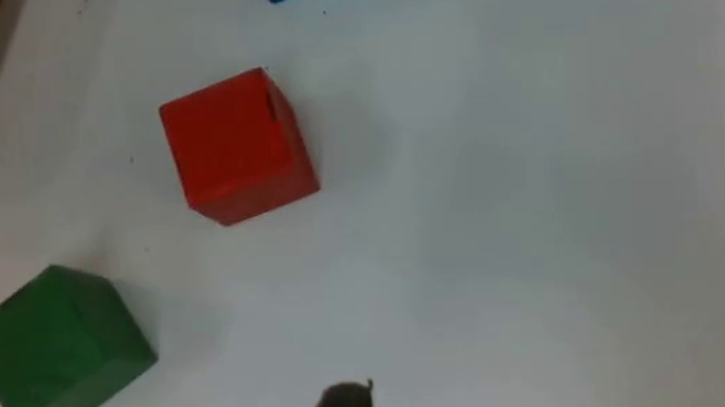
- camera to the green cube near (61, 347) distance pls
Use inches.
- 13.9 in
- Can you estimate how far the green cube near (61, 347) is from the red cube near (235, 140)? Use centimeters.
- 11.2 cm
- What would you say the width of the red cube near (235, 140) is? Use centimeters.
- 5.9 cm
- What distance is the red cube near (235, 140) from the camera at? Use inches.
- 14.2 in
